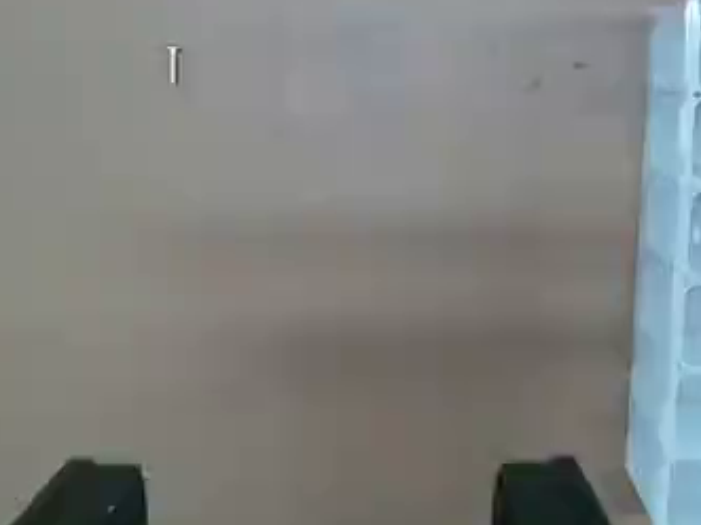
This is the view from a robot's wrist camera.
The actual distance between the screw at [174, 66] and the spot at [339, 388] is close to 10 inches.
Relative to the camera, the screw at [174, 66] sits at a depth of 23 inches.
In camera coordinates, the spot at [378, 153] has a depth of 23 inches.
Between the spot at [435, 422] and the spot at [397, 363], the distance is 2 inches.
The vector from the spot at [498, 278] to the spot at [433, 411] has a length of 4 inches.
The spot at [498, 278] lies at roughly 24 inches from the camera.
From the lens, the spot at [433, 411] is about 24 inches away.
